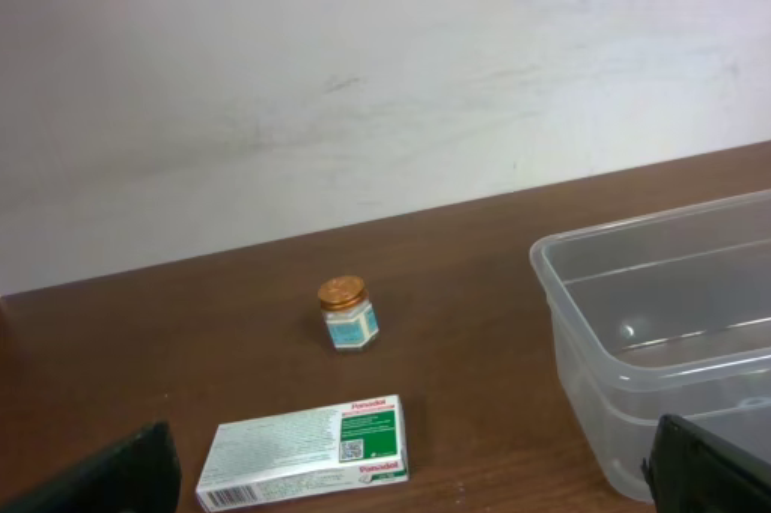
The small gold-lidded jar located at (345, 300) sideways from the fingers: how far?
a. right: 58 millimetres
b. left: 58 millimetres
b
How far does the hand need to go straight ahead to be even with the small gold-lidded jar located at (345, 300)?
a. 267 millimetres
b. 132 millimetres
a
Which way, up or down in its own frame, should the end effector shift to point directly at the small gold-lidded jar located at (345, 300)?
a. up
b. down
b
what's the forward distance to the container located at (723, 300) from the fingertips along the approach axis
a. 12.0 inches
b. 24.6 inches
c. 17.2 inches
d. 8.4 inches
d
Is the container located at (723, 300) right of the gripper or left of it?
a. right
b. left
a
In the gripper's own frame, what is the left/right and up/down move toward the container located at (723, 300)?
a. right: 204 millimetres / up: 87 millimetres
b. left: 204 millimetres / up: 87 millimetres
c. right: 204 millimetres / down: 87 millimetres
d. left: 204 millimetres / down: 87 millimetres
c
